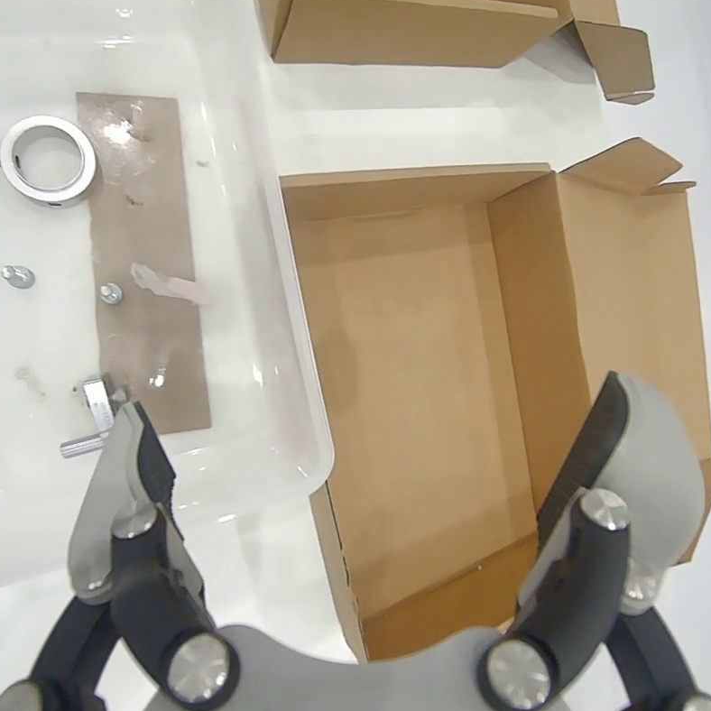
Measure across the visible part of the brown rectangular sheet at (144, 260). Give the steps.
Real size: about 6.0 cm
Opposite edges: (93, 266), (192, 256)
Apparent size = sqrt((192 - 93)^2 + (266 - 256)^2) = 100 px
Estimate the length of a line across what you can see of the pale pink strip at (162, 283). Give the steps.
Real size: about 5.0 cm
Opposite edges: (131, 274), (208, 298)
Apparent size = sqrt((208 - 131)^2 + (298 - 274)^2) = 81 px
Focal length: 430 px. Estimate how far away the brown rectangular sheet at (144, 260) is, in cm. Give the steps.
Distance = focal length * real size / apparent size = 430 * 6.0 / 100 = 25.8 cm
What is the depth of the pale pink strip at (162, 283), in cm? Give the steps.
Distance = focal length * real size / apparent size = 430 * 5.0 / 81 = 26.5 cm
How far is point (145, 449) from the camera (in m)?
0.103
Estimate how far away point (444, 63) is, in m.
0.342
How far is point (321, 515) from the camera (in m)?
0.275
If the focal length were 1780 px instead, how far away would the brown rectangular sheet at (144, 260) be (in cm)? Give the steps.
Distance = focal length * real size / apparent size = 1780 * 6.0 / 100 = 106.8 cm
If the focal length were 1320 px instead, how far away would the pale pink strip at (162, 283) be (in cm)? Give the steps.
Distance = focal length * real size / apparent size = 1320 * 5.0 / 81 = 81.5 cm
